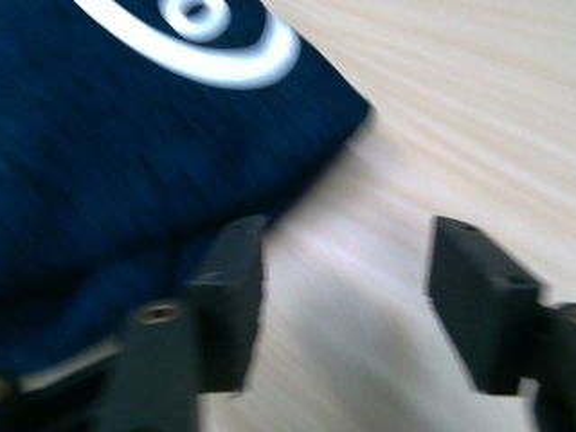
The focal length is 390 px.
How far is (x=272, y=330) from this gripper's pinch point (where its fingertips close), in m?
0.036

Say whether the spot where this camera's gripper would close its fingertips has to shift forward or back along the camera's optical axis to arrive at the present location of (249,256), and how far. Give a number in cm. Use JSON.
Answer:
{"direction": "back", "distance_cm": 3.3}

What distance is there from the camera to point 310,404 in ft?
0.369

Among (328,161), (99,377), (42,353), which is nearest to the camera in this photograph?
(99,377)

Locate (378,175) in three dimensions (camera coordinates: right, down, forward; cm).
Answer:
(3.6, -1.6, 15.2)

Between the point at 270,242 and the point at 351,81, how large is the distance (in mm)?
89

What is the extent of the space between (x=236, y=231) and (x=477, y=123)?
12.6 cm

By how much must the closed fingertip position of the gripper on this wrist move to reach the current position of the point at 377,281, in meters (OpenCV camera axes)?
(0.015, 0.014, 0.018)

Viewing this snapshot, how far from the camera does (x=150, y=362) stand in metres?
0.055

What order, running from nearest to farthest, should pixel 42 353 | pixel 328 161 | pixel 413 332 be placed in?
pixel 42 353
pixel 413 332
pixel 328 161

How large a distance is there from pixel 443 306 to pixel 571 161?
0.369 ft

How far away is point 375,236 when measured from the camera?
13.8 cm

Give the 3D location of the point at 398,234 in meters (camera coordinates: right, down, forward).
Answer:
(0.040, 0.007, 0.138)

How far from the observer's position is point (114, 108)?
0.122 metres

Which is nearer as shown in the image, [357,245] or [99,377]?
[99,377]

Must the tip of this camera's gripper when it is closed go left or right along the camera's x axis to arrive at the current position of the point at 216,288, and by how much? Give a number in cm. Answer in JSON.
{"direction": "left", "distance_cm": 2.7}

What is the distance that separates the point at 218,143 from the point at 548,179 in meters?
0.126

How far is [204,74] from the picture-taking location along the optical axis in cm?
13.5

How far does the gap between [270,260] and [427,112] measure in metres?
0.096

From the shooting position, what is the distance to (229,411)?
0.370ft

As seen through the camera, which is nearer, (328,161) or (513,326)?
(513,326)

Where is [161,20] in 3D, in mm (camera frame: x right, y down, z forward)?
(-44, -69, 139)

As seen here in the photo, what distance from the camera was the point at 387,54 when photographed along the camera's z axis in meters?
0.188

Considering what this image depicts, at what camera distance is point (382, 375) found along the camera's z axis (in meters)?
0.115

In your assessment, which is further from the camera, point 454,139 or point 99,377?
point 454,139

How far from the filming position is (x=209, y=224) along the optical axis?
108 millimetres

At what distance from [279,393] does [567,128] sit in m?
0.157
